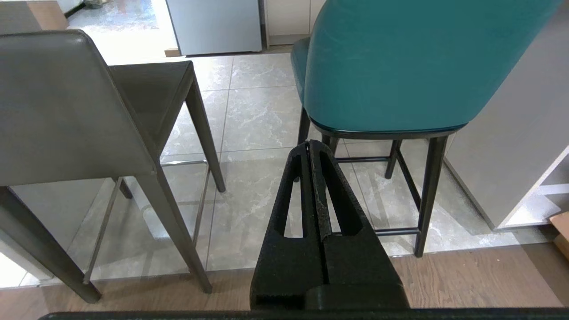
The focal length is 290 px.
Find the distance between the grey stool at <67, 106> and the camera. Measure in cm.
About 42.7 centimeters
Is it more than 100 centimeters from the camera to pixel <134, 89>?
No
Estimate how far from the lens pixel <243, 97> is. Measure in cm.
About 174.1 centimeters
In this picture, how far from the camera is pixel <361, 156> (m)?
About 1.354 meters
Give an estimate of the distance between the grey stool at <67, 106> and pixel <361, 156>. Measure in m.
About 1.153 meters
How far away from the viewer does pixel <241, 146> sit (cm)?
About 141.0 centimeters
